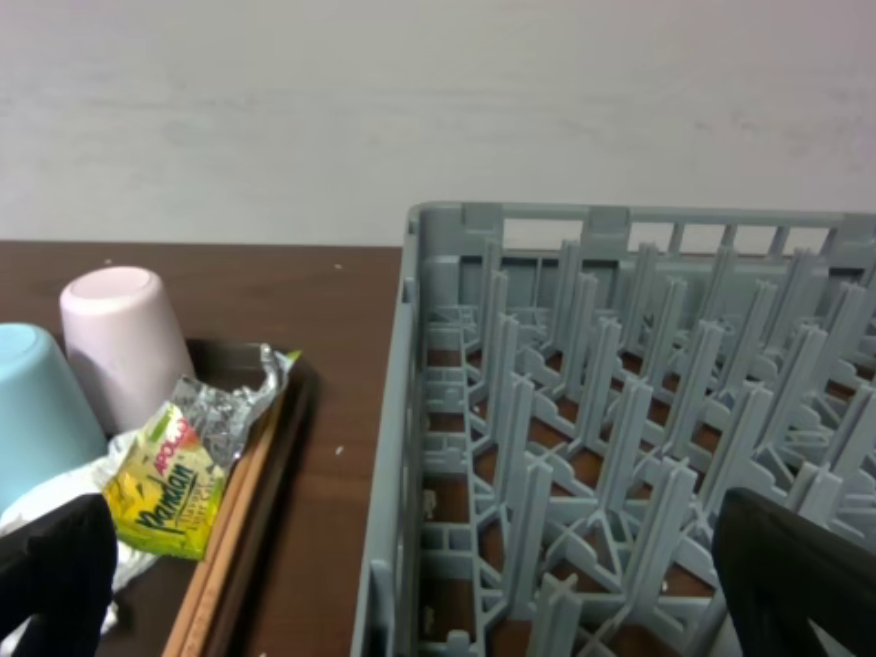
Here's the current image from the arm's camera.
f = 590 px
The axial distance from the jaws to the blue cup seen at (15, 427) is 0.16 meters.
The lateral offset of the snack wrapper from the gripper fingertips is 0.13 meters to the left.
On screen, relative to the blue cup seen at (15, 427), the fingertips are lower.
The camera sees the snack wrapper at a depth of 0.30 meters.
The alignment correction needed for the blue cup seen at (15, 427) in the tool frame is 0.19 meters to the left and 0.09 meters down.
